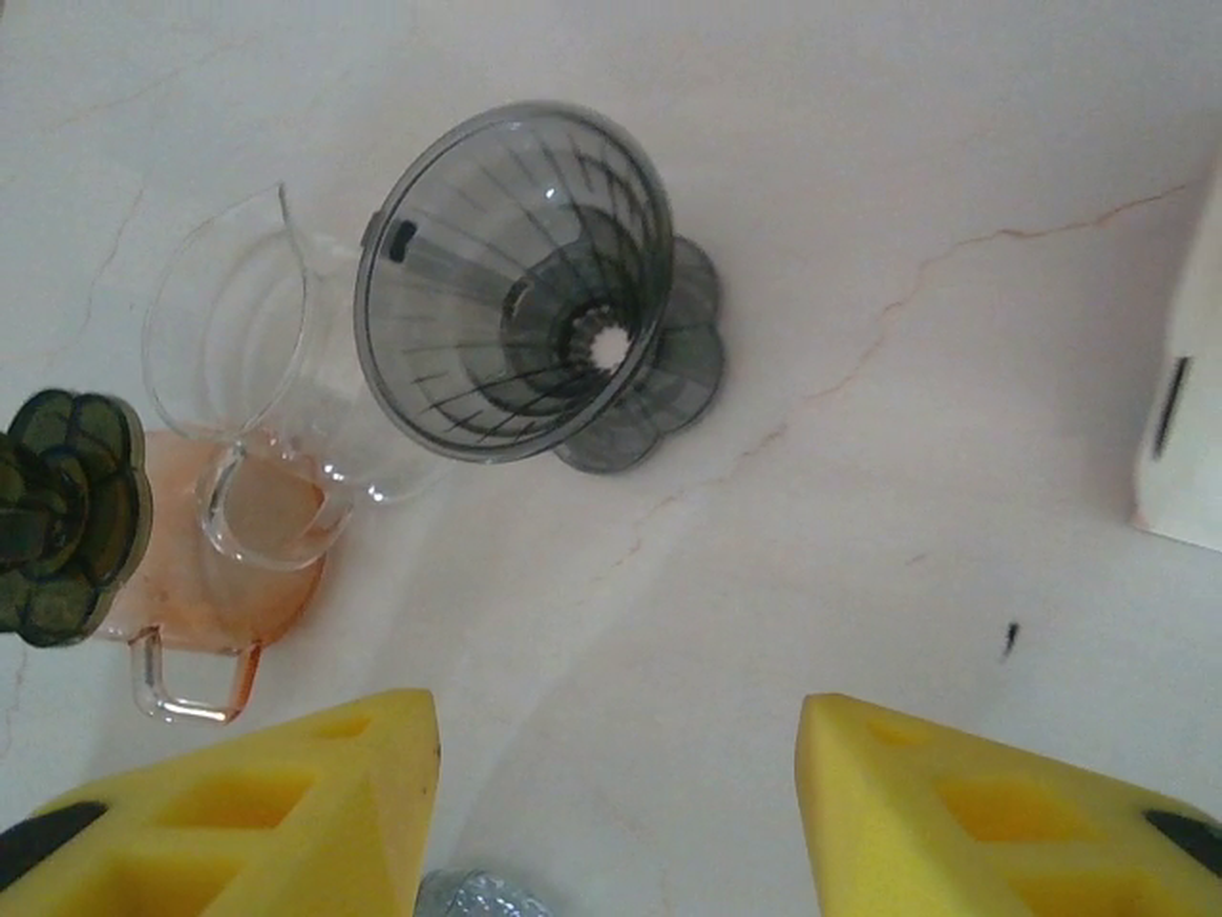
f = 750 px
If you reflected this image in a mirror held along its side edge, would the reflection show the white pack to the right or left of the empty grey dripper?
left

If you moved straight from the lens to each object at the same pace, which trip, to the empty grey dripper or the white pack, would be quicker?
the white pack

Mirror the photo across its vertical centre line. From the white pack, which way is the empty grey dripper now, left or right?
right

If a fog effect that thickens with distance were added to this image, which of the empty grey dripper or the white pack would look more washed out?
the empty grey dripper

